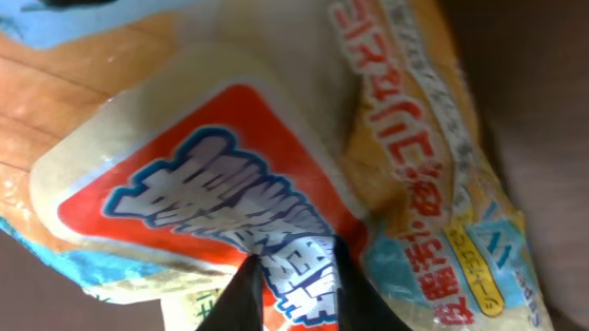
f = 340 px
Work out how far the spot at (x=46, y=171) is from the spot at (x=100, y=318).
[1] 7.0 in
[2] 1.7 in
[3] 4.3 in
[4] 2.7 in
[3] 4.3 in
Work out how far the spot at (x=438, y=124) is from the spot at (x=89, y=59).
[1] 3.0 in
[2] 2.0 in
[1] 3.0 in
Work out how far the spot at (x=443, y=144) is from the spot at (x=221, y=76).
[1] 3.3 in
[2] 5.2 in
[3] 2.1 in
[3] 2.1 in
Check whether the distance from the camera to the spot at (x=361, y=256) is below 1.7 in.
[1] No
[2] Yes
[1] No
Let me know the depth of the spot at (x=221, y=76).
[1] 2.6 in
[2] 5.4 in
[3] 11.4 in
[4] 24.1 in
[1] 2.6 in
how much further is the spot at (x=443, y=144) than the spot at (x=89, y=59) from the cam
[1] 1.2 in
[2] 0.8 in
[2] 0.8 in
